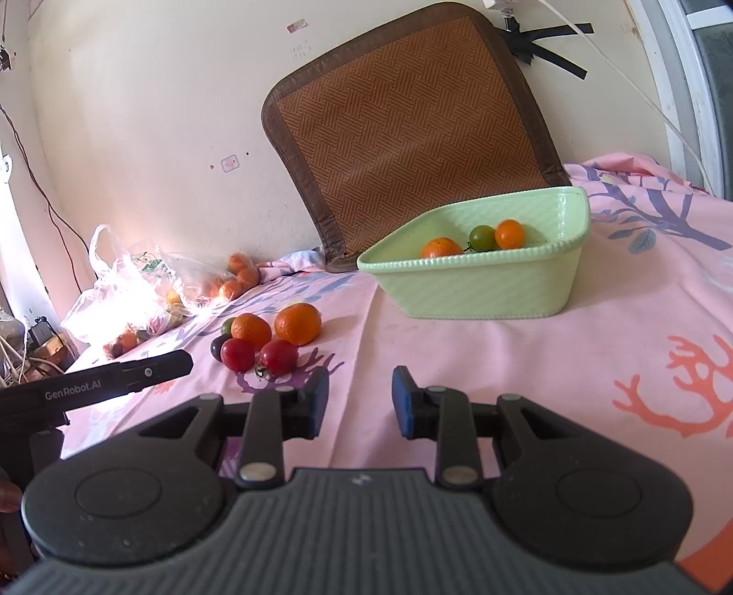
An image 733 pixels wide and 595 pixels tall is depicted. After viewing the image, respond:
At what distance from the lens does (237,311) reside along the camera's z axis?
44.5cm

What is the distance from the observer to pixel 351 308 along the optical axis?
1.044 ft

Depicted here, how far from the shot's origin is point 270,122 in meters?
0.472

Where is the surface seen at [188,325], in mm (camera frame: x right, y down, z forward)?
(-261, 49, 481)

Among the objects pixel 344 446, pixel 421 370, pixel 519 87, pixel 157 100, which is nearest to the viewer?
pixel 344 446

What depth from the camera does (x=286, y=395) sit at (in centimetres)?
9.7

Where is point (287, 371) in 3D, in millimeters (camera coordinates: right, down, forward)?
(-52, 58, 248)

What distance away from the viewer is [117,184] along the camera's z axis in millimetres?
580

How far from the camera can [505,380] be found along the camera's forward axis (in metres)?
0.160

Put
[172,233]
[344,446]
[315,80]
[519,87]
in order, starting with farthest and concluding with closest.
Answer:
1. [172,233]
2. [315,80]
3. [519,87]
4. [344,446]

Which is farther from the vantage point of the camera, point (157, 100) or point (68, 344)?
point (68, 344)

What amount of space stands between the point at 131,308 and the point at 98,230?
15.0cm

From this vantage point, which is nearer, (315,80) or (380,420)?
(380,420)

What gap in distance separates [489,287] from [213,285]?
1.457 ft

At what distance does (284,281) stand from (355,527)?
1.624 feet

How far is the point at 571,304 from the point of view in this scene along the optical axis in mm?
193

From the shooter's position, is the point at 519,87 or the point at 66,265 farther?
the point at 66,265

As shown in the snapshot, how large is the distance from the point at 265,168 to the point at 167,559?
559 millimetres

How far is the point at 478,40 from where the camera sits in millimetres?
355

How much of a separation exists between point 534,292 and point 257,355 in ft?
0.746

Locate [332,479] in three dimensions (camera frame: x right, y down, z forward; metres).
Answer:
(-0.004, 0.033, 0.055)

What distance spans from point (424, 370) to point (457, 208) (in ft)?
0.704

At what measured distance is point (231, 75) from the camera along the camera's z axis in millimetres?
455
